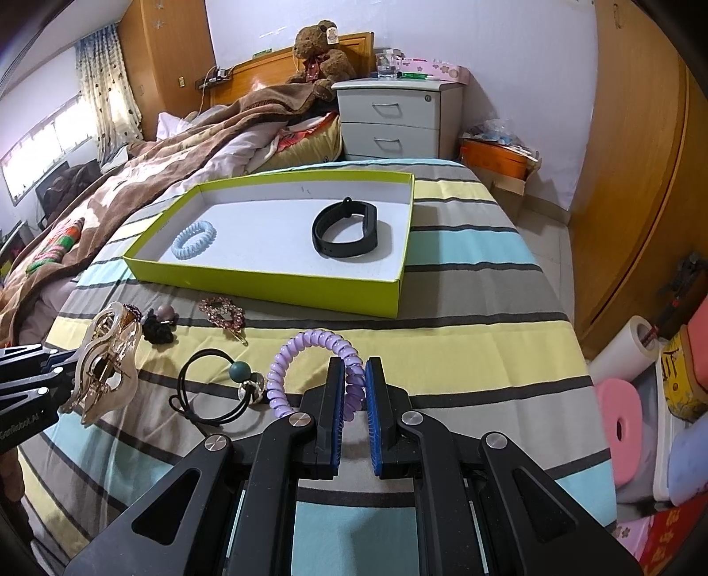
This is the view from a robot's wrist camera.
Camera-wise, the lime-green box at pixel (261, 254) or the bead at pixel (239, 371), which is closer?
Should be the bead.

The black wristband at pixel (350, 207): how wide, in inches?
About 2.1 inches, judging by the image.

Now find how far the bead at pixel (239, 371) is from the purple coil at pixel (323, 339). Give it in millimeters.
That's roughly 54 millimeters.

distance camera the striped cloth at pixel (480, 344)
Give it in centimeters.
It's about 15.1 centimeters away.

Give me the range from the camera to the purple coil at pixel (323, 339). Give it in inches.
About 5.3 inches from the camera.

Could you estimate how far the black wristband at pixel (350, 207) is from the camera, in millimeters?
Close to 239 millimeters.

